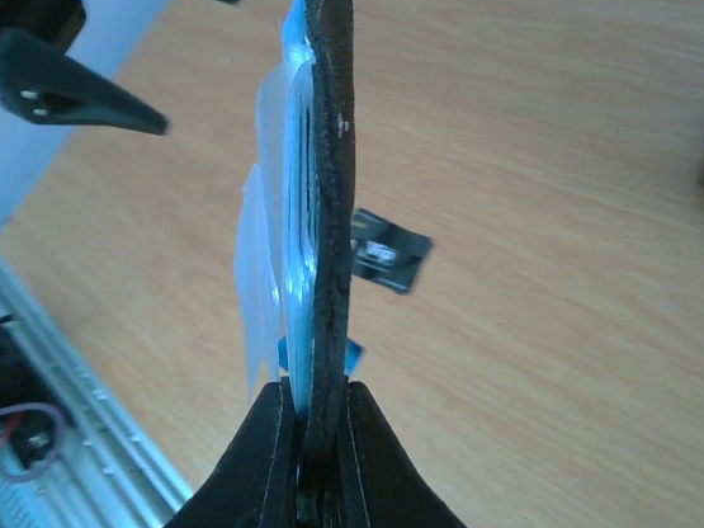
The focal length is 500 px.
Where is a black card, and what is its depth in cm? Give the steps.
Location: (388, 253)
Edges: (371, 279), (395, 224)
Apparent size = √((395 − 371)² + (279 − 224)²) = 60 px
Real size ≈ 5.4 cm
Distance from the camera = focal length × real size / apparent size = 500 × 5.4 / 60 = 45.0 cm
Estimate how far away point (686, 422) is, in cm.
31.0
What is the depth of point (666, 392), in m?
0.320
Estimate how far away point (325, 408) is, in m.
0.077
